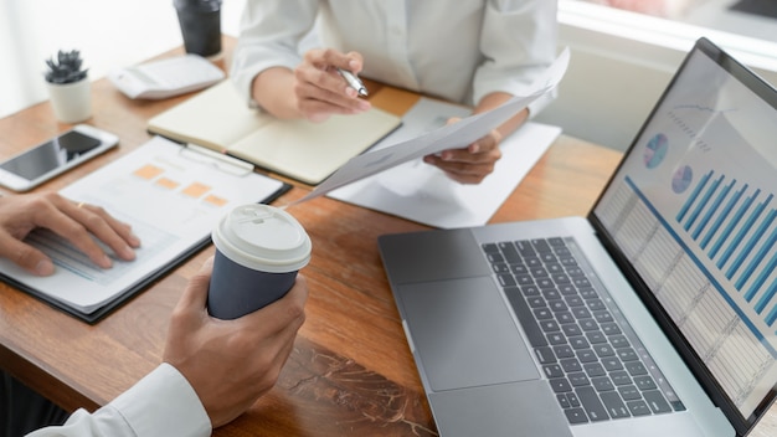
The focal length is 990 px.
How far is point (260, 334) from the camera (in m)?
0.856
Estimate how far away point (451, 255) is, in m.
1.098
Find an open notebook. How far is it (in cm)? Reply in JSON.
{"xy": [272, 133], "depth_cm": 133.5}
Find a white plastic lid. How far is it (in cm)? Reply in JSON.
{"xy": [262, 238], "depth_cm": 82.3}
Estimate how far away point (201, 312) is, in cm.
87.7
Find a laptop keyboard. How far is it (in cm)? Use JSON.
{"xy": [577, 333], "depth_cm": 99.4}
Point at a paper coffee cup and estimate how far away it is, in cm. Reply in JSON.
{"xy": [255, 258], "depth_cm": 80.9}
